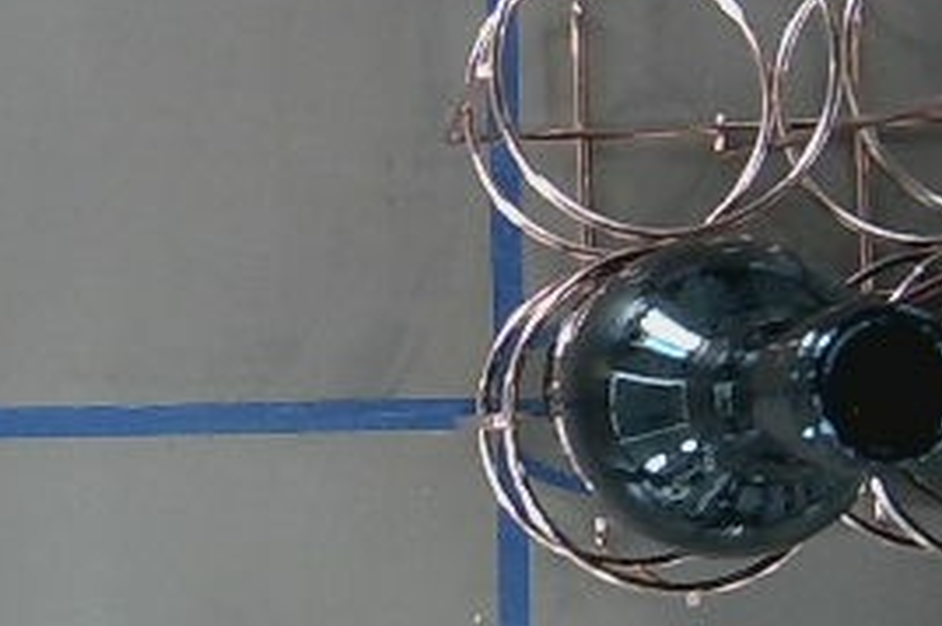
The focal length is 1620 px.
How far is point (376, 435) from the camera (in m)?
0.509
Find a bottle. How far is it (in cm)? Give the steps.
Location: (737, 393)
Opposite edges: (678, 551), (811, 269)
Size in the image = √((811 − 678)² + (551 − 269)²) = 312 px
True size ≈ 6.6 cm
Distance = focal length × true size / size in the image = 1620 × 6.6 / 312 = 34.3 cm
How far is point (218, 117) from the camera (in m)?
0.508
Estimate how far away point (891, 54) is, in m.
0.506
